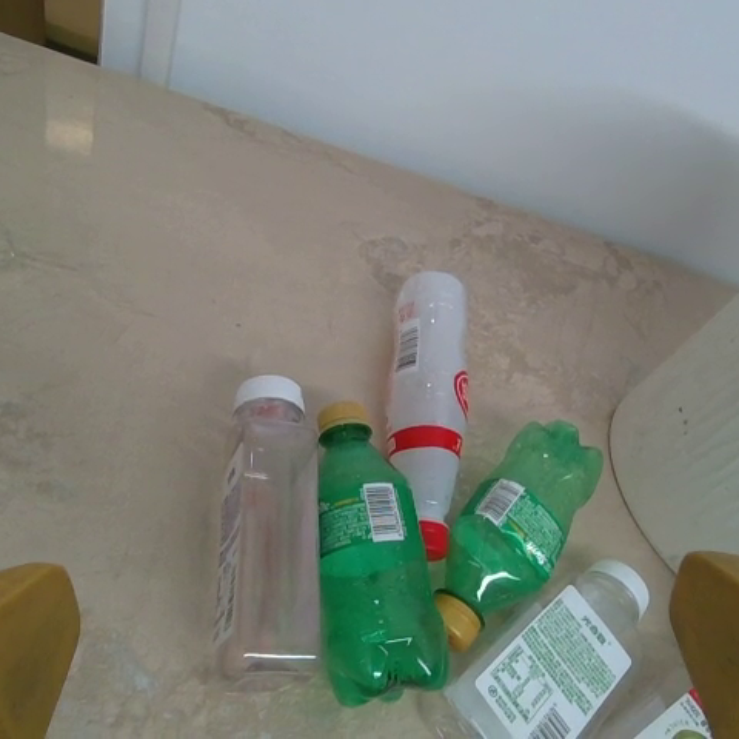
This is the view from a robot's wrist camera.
Measured along the approach axis, the fingertips are short of the frosted white bottle seen at 428,377 by 28.1 centimeters.
Distance from the fingertips to the green bottle seen at 511,527: 27.0 centimeters.
Compared with the fingertips, the frosted white bottle seen at 428,377 sits off to the side by 4.0 centimeters right.
